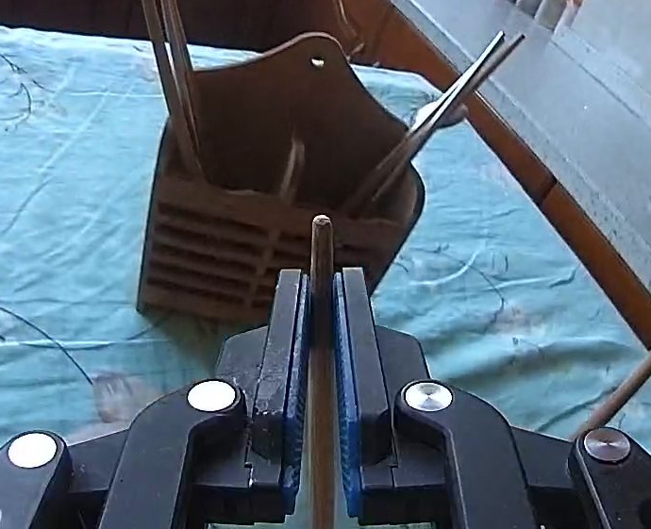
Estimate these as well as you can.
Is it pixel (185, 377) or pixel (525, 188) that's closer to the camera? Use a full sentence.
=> For pixel (185, 377) versus pixel (525, 188), closer to the camera is pixel (185, 377).
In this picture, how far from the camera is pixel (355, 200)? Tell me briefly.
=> The photo places pixel (355, 200) at a depth of 34.6 centimeters.
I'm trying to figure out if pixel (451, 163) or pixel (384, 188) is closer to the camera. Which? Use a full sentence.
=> Between pixel (451, 163) and pixel (384, 188), the one that comes first in depth is pixel (384, 188).
